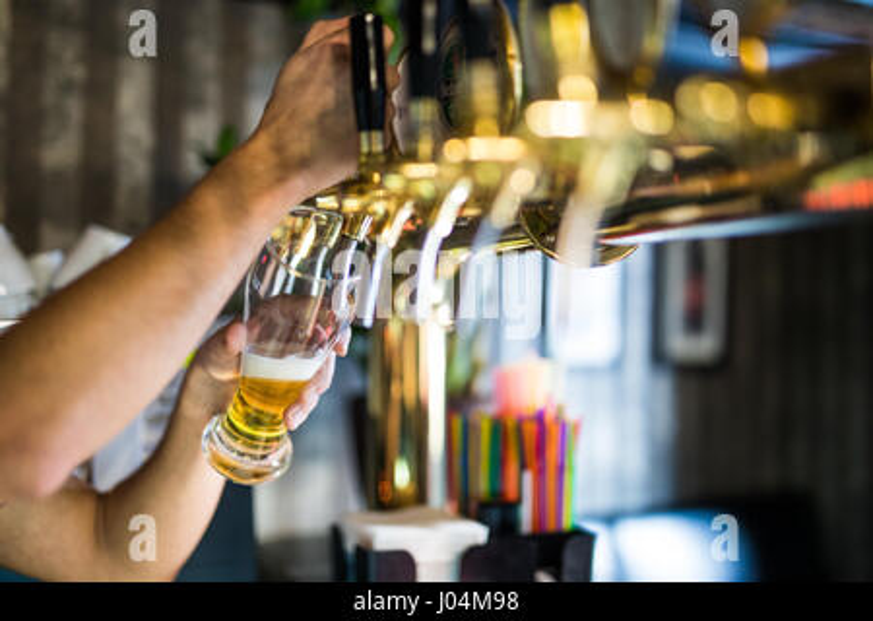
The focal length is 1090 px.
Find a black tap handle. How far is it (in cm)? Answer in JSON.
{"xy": [367, 72], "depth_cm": 72.0}
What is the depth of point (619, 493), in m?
2.963
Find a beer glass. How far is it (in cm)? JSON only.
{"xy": [282, 344], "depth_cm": 83.8}
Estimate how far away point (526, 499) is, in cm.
117.1
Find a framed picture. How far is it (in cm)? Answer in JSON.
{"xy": [693, 303], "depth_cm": 308.8}
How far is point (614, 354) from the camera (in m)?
2.951
